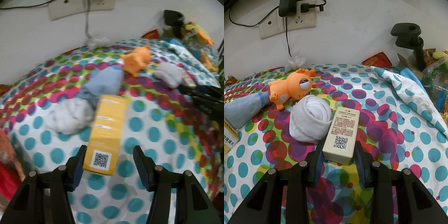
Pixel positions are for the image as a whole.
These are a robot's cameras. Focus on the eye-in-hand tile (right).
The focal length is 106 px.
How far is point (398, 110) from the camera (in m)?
0.17
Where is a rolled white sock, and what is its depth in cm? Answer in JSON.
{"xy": [309, 119], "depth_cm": 10.3}
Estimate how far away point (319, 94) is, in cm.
18.9
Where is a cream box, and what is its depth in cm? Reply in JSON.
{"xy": [342, 133], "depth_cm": 10.8}
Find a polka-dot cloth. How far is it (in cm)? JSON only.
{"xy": [400, 134], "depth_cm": 13.9}
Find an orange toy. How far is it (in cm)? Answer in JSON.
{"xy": [292, 89], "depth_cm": 14.5}
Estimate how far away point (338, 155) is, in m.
0.10
